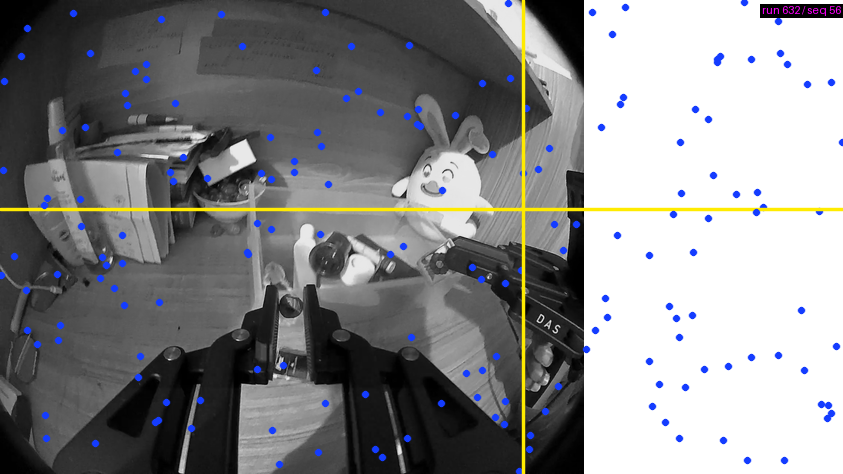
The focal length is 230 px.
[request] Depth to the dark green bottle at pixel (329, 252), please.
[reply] The dark green bottle at pixel (329, 252) sits about 241 millimetres away.
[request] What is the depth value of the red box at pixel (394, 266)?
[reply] It's roughly 262 millimetres from the lens.
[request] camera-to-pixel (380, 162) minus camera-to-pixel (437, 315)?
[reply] About 154 millimetres.
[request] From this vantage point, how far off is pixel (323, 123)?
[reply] The depth is 335 millimetres.
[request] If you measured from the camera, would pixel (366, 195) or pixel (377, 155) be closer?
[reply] Looks like pixel (366, 195).
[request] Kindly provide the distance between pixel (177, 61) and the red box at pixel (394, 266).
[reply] Just about 419 millimetres.
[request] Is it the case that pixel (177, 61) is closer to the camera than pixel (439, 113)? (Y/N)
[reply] Y.
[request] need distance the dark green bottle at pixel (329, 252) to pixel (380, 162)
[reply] Roughly 264 millimetres in a straight line.
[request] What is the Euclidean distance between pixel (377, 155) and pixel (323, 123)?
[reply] It comes to 129 millimetres.
